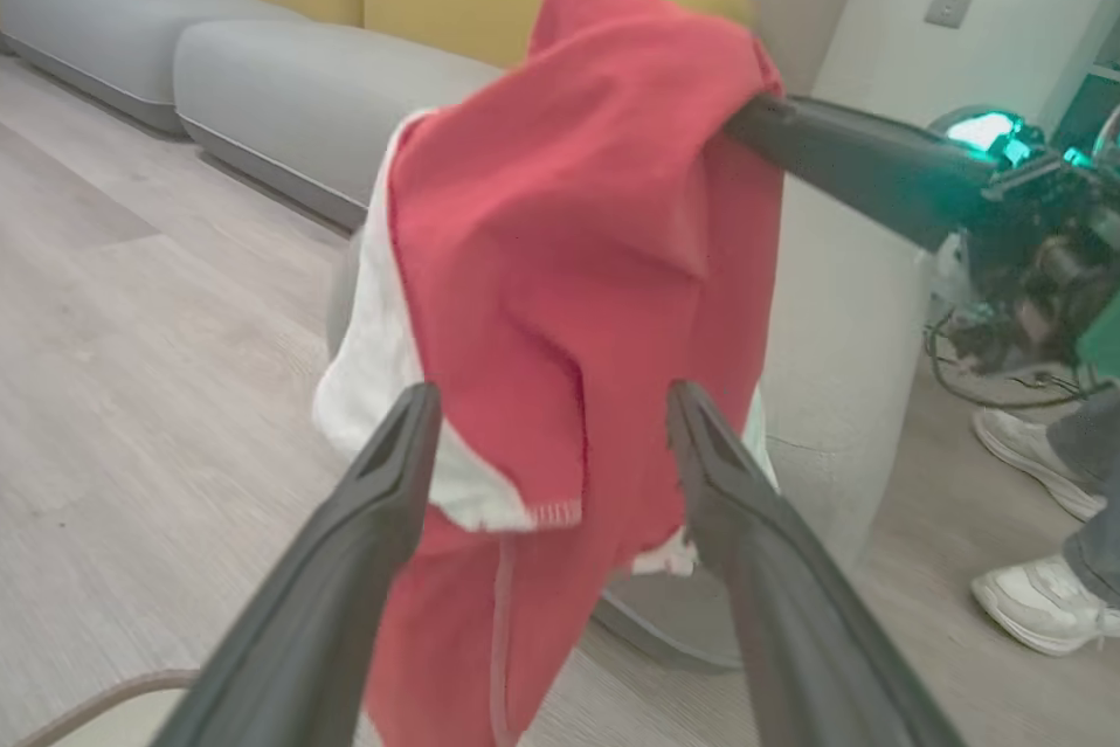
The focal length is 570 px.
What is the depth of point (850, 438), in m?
0.45
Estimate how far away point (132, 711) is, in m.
0.37
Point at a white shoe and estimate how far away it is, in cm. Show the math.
Location: (1034, 596)
Endpoints: (1026, 645), (1077, 578)
Span in pixels = √((1077 − 1026)² + (645 − 578)²) = 84 px
Physical span ≈ 10.7 cm
Depth = focal length × physical span / span in pixels = 570 × 10.7 / 84 = 72.6 cm
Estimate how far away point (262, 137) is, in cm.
133.9
